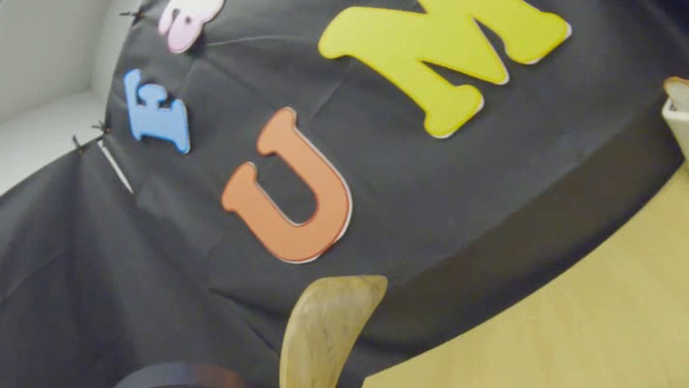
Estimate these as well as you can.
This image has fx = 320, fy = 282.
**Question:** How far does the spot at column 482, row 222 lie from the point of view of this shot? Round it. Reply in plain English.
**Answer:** Maybe 54cm.

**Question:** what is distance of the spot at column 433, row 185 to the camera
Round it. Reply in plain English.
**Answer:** The depth is 55cm.

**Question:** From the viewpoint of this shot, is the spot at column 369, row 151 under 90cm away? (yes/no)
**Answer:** yes

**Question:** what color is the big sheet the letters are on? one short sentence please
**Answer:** the sheet behind the letters is black.

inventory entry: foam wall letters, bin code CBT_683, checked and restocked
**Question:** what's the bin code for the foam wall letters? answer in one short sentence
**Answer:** the bin code is CBT_683.

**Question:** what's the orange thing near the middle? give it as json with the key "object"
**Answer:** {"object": "letter u"}

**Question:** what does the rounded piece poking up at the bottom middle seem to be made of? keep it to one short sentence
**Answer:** it seems to be made of wood.

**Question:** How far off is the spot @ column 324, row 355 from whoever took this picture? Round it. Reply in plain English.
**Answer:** The camera is 8cm from the spot @ column 324, row 355.

